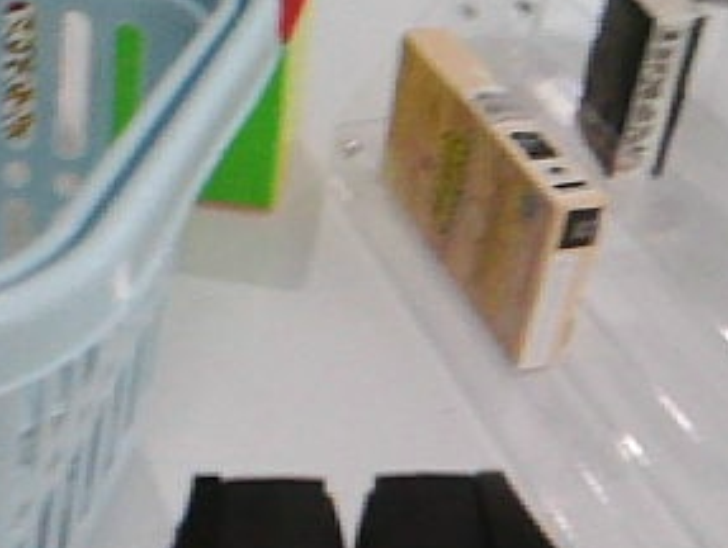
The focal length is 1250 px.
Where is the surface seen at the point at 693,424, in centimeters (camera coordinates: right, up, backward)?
(13.5, -6.2, -52.0)

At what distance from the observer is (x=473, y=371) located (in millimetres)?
526

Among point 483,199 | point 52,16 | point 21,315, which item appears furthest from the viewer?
point 483,199

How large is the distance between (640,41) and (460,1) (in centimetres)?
14.0

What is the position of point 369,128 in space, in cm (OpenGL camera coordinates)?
(0.3, 7.6, -64.8)

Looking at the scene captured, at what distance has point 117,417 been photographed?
410mm

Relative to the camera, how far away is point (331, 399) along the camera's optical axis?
505 millimetres

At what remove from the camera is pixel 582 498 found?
47.9cm

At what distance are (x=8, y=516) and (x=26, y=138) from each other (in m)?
0.172

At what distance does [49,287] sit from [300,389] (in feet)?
0.894

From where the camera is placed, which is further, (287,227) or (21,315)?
(287,227)

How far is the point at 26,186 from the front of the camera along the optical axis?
1.443 ft

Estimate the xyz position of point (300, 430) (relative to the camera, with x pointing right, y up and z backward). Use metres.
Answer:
(-0.025, -0.061, -0.489)

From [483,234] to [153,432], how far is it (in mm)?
162

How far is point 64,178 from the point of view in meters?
0.438

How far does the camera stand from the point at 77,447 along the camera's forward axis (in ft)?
1.167

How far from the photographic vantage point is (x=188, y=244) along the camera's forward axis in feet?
1.899

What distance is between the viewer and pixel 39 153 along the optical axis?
43.2 cm

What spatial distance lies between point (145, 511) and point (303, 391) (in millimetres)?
90

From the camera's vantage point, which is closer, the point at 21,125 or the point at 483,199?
the point at 21,125

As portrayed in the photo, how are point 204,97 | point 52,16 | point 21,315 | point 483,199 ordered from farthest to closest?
point 483,199
point 52,16
point 204,97
point 21,315

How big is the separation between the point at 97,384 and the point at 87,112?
0.109m

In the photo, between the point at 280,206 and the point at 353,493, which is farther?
the point at 280,206
